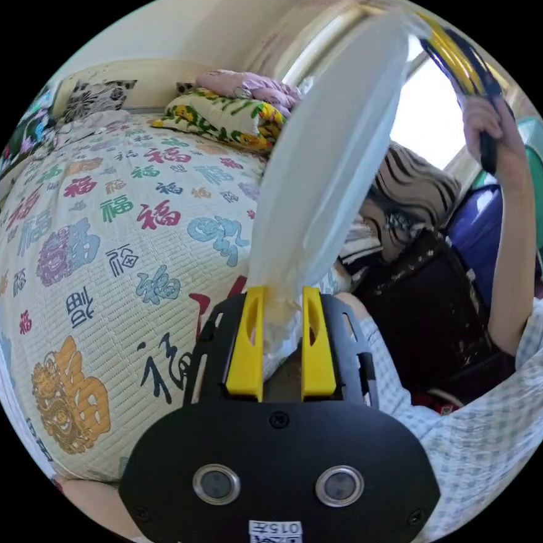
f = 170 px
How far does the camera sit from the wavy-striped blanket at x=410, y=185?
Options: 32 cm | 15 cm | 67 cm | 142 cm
67 cm
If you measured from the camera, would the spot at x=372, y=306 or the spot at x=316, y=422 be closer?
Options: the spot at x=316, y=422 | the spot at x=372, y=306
the spot at x=316, y=422
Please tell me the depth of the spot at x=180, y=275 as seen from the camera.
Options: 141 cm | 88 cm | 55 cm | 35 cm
35 cm
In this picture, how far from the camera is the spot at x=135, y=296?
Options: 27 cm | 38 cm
27 cm
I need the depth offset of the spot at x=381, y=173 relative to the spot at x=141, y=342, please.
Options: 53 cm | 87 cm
53 cm
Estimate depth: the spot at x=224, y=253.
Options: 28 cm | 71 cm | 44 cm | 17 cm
44 cm
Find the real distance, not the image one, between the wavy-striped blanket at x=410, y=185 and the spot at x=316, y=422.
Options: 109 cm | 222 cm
109 cm
